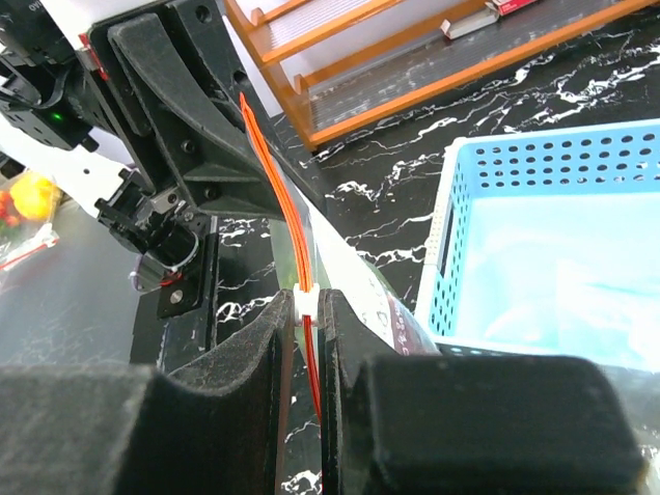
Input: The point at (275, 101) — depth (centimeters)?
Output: about 73 centimeters
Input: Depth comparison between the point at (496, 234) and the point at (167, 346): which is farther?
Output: the point at (167, 346)
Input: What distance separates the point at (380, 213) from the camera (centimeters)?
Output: about 50 centimeters
